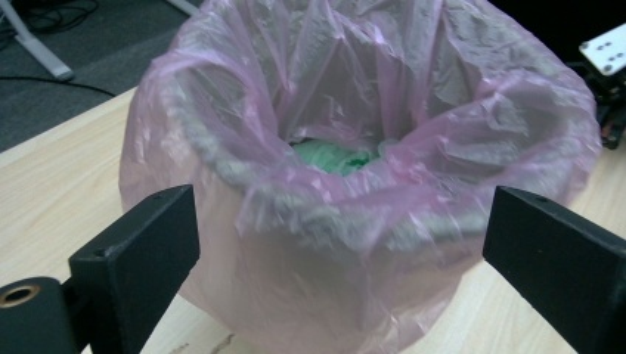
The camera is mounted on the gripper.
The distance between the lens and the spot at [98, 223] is 32.5 cm.
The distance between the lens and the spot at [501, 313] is 29.9 cm.
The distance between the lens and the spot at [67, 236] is 31.4 cm.
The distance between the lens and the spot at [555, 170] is 15.9 cm.
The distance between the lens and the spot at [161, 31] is 168.7 cm.
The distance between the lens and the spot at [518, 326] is 29.3 cm.
